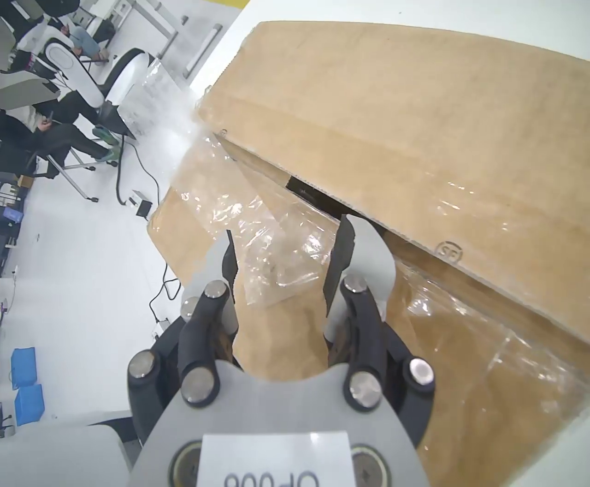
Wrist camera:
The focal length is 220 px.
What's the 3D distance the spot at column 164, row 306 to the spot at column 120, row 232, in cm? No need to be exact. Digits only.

87

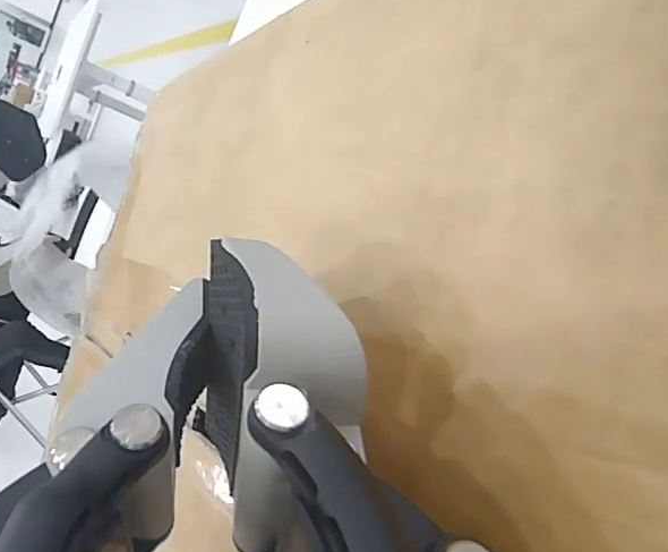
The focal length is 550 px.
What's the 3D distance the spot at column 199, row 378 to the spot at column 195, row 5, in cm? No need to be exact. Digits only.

327

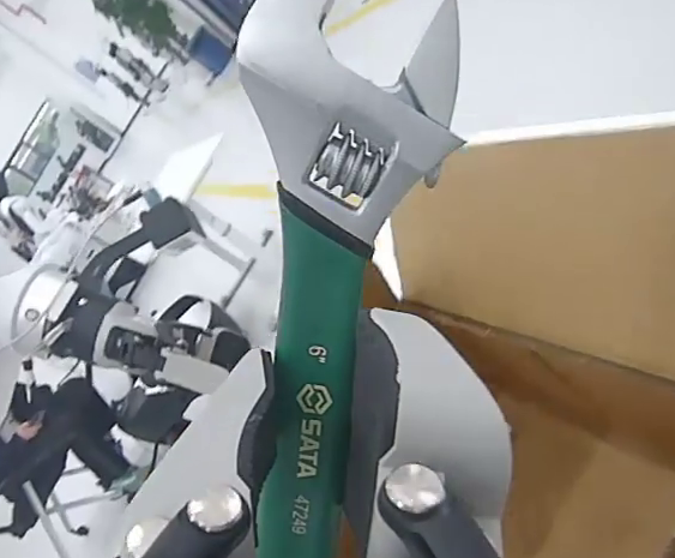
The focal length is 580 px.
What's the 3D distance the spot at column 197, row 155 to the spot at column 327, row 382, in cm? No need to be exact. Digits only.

238

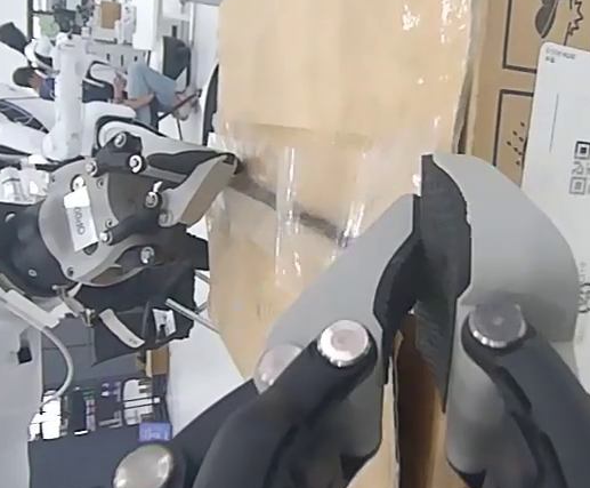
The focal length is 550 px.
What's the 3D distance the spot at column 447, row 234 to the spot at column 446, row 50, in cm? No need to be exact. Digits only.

6

